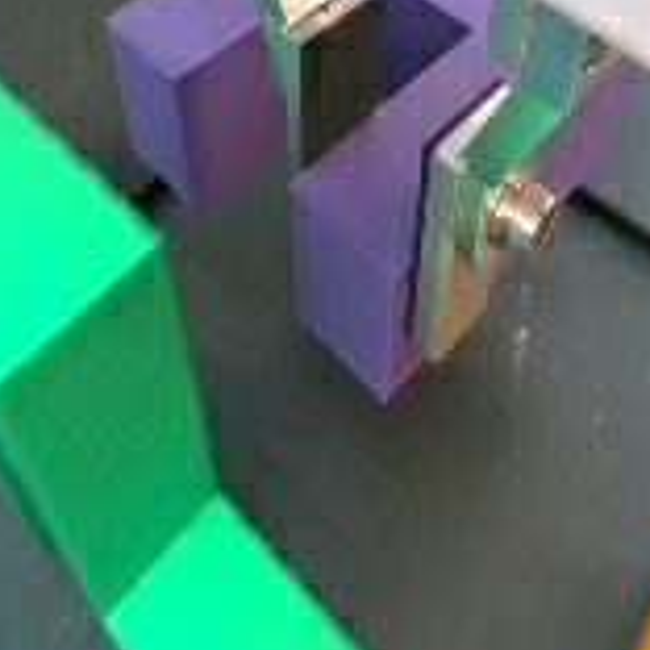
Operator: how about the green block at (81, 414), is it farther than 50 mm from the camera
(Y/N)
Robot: Y
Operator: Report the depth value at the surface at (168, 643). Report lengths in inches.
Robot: About 4.9 in
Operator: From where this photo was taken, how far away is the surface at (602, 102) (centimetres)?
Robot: About 18.9 cm
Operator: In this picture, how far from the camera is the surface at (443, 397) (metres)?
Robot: About 0.209 m
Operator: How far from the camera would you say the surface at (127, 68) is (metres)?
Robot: About 0.192 m
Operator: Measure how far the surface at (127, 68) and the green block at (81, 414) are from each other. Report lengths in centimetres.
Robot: About 11.3 cm
